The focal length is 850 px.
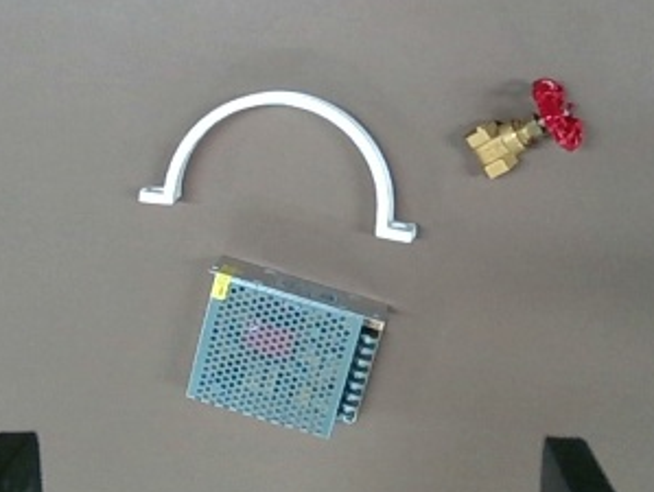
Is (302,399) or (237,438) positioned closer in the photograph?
(302,399)

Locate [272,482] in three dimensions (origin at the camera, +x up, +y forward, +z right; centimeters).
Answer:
(-18.3, 68.3, -4.2)

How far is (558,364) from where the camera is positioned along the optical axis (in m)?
0.630

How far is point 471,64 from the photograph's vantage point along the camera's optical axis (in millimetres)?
579

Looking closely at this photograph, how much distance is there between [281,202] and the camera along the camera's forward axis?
62.3 cm

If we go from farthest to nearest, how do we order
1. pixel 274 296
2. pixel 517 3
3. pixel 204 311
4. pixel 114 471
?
pixel 114 471 → pixel 204 311 → pixel 274 296 → pixel 517 3

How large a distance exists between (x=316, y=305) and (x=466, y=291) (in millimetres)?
112

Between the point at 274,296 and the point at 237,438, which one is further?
the point at 237,438

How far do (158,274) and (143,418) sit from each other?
11.9 cm

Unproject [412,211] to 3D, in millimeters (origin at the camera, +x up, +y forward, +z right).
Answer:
(26, 613, 62)

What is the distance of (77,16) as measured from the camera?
1.982 ft

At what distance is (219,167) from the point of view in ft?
2.039

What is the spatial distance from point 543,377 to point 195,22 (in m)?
0.362

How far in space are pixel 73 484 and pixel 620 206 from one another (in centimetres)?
47.8

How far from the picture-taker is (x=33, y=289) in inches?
26.18

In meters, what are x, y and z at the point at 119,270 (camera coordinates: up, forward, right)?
(-0.017, 0.652, -0.158)

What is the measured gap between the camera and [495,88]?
0.582 m

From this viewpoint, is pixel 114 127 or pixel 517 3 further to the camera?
pixel 114 127

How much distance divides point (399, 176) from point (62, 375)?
1.014 feet

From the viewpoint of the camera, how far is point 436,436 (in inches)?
25.83

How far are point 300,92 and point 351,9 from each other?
0.069 m

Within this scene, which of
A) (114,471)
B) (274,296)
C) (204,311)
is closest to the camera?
(274,296)

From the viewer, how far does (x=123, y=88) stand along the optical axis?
2.015 ft
